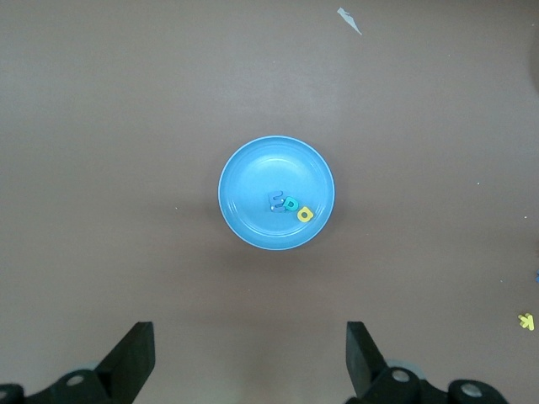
- Need the vertical delta between the gripper's pointing axis and the blue plate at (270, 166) in gripper coordinates. [centimetres]
= up: 9.5
- What is the depth gap between the gripper fingertips and the blue plate, along the approach direction only in centimetres? Digits only.
= 40.8
- How much do the fingers need to go left or right to get in line with the blue plate in centimetres?
= right: 0.7
